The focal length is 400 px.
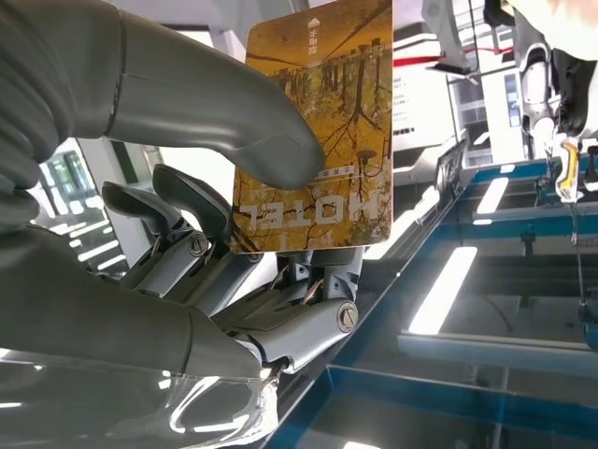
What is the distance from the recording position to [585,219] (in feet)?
10.943

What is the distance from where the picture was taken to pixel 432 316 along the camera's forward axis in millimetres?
2784

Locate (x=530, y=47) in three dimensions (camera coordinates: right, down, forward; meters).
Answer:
(0.892, -0.684, 1.512)

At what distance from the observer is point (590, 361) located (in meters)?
1.839

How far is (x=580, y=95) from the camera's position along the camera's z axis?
1.520 m

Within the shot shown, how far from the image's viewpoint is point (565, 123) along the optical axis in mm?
1604

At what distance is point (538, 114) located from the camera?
5.160 feet

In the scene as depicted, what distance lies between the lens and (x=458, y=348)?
229.8 cm

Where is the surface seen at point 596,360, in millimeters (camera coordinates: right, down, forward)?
(1409, 644, 1822)

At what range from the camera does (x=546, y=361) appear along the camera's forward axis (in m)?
1.979

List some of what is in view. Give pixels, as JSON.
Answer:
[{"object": "yellow card", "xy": [333, 113]}]
